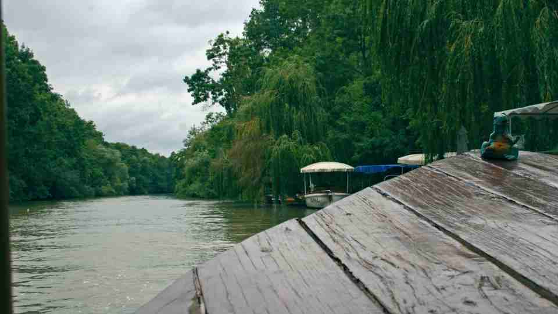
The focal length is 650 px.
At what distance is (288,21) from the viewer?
143 ft

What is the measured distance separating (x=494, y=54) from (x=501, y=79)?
0.50 metres

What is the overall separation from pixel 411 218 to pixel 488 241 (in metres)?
0.21

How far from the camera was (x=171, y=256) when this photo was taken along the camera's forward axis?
12.3m

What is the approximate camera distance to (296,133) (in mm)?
28531

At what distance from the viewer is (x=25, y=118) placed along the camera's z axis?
47.9 meters

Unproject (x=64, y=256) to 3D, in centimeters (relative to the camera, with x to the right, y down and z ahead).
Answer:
(-418, 194, 1272)

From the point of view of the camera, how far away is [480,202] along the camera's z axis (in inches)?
60.6

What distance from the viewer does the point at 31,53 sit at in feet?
167

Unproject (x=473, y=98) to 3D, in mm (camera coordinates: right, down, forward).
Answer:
(3745, -1125, 12594)

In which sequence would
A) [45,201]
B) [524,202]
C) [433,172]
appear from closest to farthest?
[524,202], [433,172], [45,201]

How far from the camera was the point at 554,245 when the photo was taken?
3.95 ft

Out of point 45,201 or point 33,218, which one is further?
point 45,201

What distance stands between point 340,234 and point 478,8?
12.6m

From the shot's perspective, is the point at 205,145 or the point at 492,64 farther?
the point at 205,145

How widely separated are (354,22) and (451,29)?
69.4 ft

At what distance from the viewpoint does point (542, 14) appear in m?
11.7

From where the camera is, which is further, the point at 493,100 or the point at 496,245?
the point at 493,100

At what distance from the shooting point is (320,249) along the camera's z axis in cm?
123

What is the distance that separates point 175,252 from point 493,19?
297 inches

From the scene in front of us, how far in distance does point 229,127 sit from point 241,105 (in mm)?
2132

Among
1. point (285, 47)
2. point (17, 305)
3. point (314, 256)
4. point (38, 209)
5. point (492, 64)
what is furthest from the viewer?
point (285, 47)

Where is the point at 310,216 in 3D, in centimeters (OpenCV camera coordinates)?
(7, 13, 147)
